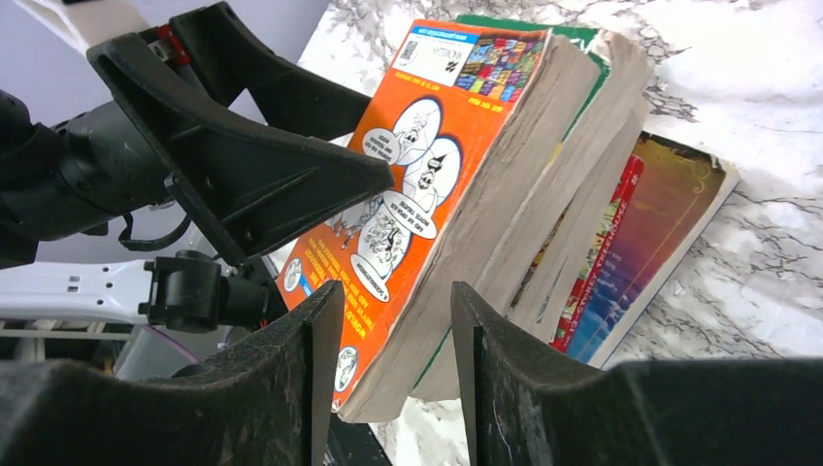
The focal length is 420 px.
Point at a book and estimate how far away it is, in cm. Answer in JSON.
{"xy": [687, 182], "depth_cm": 25.5}
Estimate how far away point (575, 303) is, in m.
0.274
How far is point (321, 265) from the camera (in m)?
0.254
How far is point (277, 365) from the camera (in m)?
0.078
